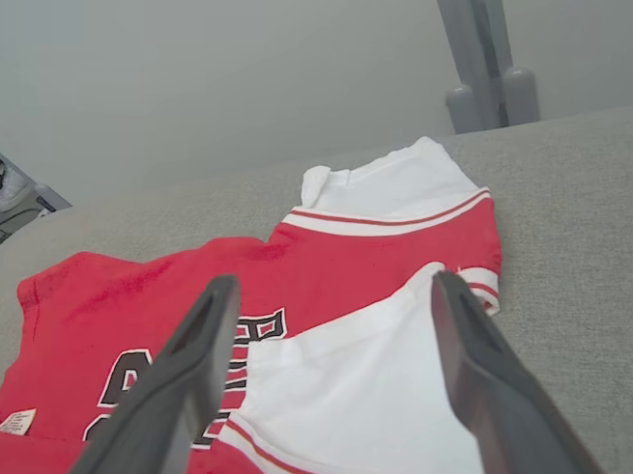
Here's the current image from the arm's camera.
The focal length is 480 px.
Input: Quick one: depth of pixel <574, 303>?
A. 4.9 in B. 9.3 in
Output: B.
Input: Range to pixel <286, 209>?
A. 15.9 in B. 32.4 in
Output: A.
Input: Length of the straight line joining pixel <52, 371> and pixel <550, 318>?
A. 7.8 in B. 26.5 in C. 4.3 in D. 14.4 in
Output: D.
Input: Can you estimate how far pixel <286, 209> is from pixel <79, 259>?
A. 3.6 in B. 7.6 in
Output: B.
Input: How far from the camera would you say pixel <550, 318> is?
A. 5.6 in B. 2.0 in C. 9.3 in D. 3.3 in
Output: C.
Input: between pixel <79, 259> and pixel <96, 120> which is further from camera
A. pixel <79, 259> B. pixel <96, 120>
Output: B.
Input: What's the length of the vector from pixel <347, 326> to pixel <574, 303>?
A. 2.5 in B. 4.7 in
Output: B.
